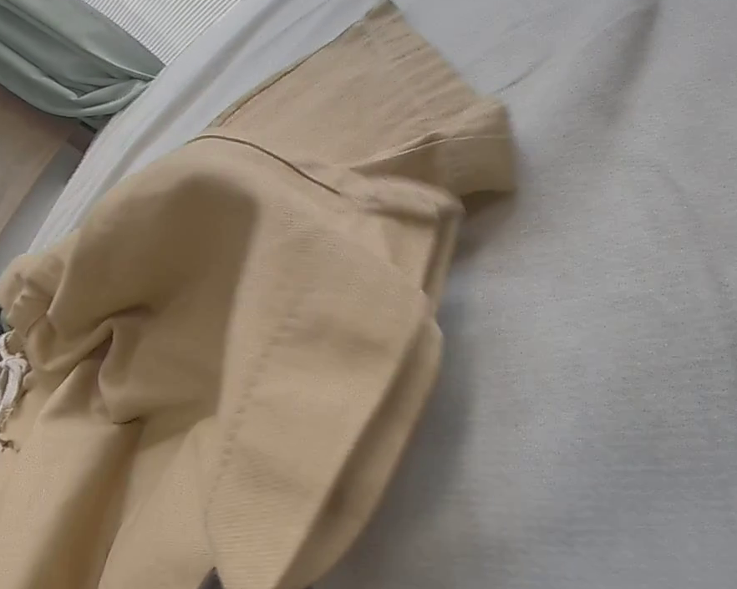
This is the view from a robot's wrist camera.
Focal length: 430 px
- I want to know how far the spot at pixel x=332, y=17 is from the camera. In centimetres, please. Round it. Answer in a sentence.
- Seen from the camera, the spot at pixel x=332, y=17 lies at a depth of 33 centimetres.
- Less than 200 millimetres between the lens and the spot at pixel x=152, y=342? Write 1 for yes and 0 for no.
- 1
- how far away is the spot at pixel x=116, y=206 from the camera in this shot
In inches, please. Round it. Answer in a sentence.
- In camera coordinates, the spot at pixel x=116, y=206 has a depth of 5 inches.
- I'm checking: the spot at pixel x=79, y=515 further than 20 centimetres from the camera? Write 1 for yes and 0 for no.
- 0
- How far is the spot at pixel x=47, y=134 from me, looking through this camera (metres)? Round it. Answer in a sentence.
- The spot at pixel x=47, y=134 lies at roughly 1.02 metres from the camera.
